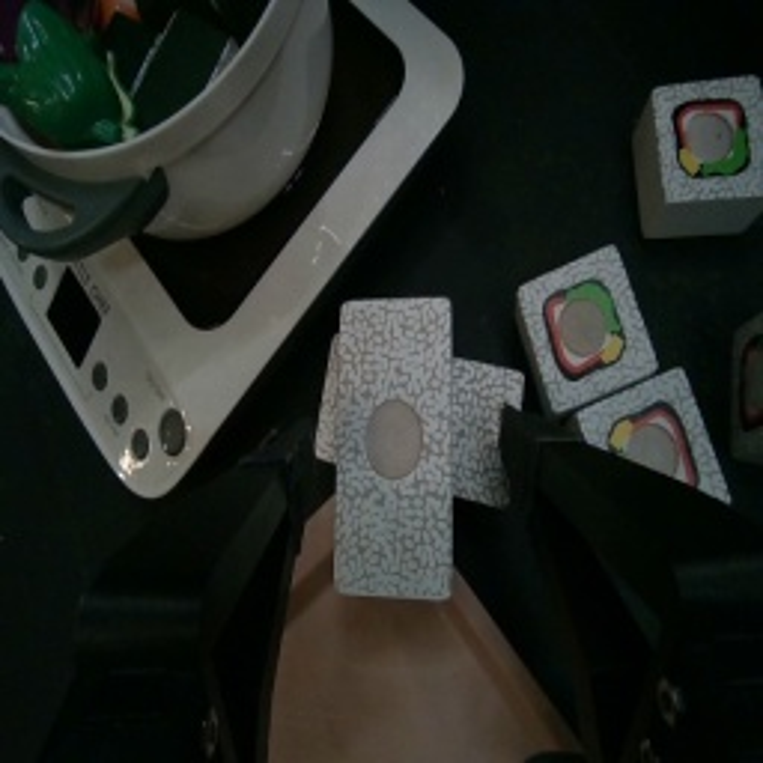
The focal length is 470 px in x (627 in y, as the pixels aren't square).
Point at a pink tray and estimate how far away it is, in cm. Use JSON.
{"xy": [415, 672], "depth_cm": 16.8}
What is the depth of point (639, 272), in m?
0.185
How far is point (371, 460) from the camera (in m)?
0.155
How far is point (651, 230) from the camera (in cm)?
18.3
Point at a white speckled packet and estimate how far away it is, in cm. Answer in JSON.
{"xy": [397, 448], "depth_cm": 15.4}
